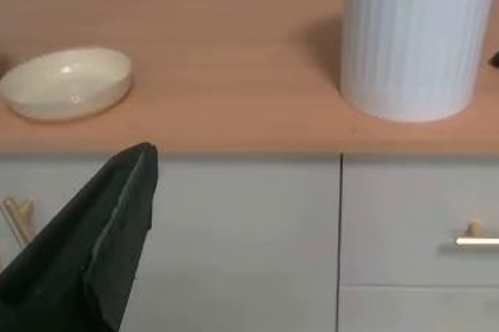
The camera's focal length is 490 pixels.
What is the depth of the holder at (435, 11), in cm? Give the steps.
True size ~ 12.9 cm
Opposite edges: (344, 8), (488, 14)
Size in pixels = sqrt((488 - 344)**2 + (14 - 8)**2) = 144 px
Depth = focal length * true size / size in pixels = 490 * 12.9 / 144 = 43.9 cm
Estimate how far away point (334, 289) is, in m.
0.621
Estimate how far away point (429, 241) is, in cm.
56.1
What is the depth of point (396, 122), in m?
0.480
